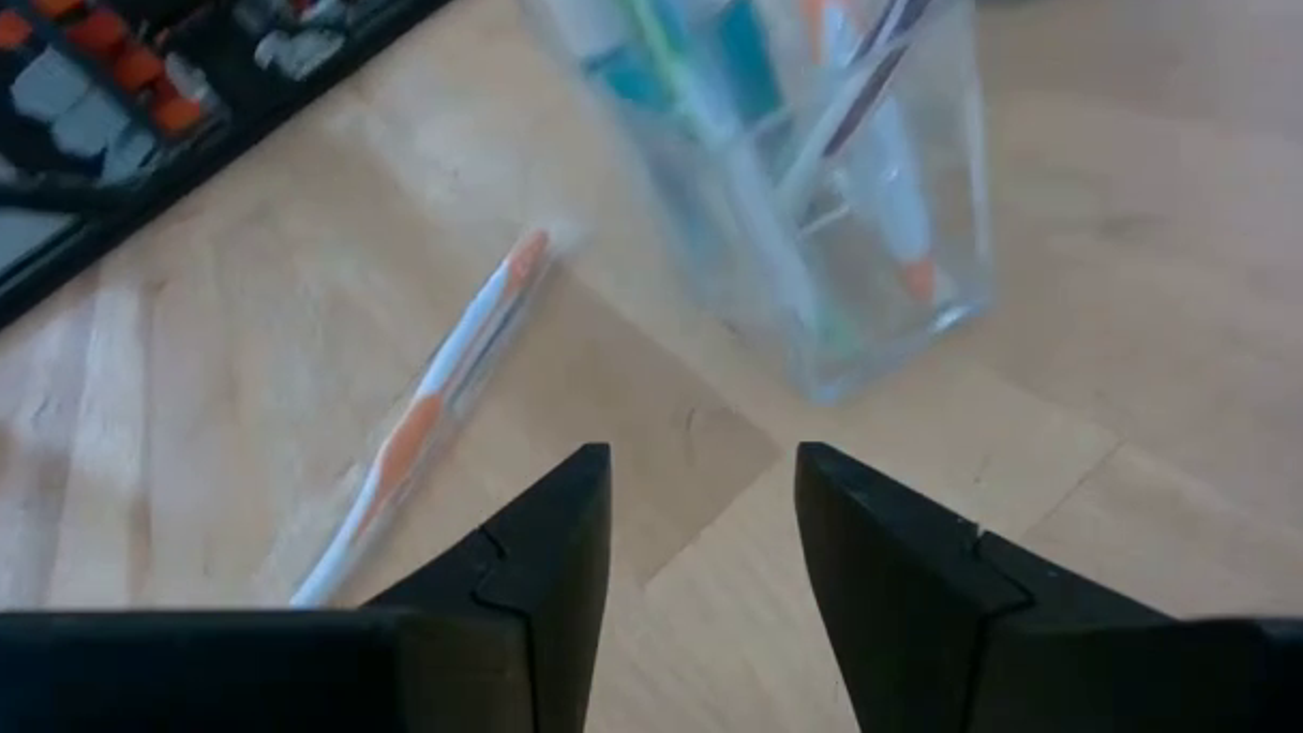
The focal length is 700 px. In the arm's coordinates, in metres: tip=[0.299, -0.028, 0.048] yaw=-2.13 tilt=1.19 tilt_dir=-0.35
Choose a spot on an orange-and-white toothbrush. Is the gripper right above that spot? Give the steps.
Orange-and-white toothbrush: pixel (463, 361)
Spot straight below the gripper: (808, 607)
Gap right in the picture: about -0.099 m
Gap up in the picture: about 0.101 m
Picture right, in the arm's axes = (cos(yaw), sin(yaw)) = (cos(-2.13), sin(-2.13)) = (-0.531, -0.848)
Picture up, in the arm's axes = (-sin(yaw), cos(yaw)) = (0.848, -0.531)
Move = gap right * picture right + gap up * picture up = -0.099 * (-0.531, -0.848) + 0.101 * (0.848, -0.531) = (0.138, 0.030) m
Goal = tip + move = (0.299, -0.028) + (0.138, 0.030) = (0.437, 0.002) m
Distance to move = sqrt(0.138^2 + 0.030^2) = 0.141 m
Lined up (within 0.02 m)? 0.141 >= 0.02, so no
